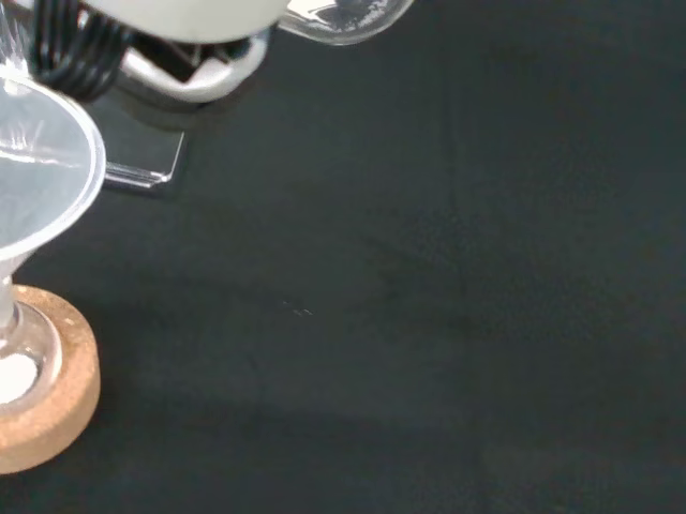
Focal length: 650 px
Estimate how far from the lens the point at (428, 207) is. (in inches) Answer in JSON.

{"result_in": 17.4}

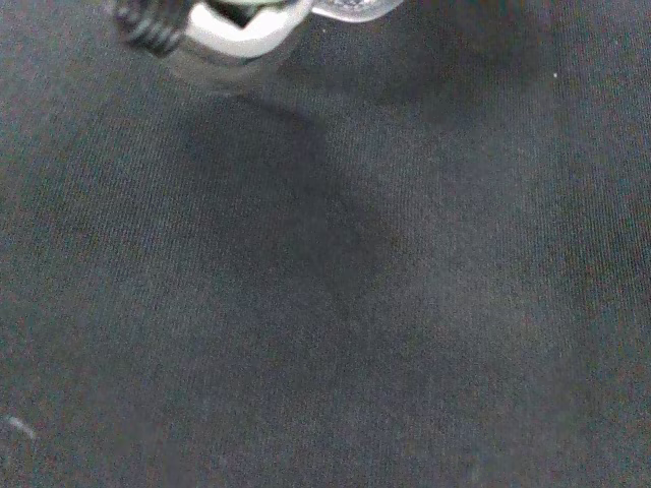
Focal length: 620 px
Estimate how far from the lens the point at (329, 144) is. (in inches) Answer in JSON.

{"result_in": 5.3}

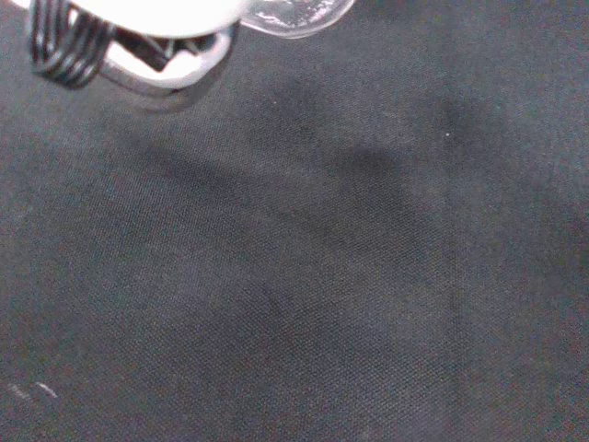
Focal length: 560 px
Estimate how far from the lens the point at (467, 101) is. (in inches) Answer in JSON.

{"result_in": 7.4}

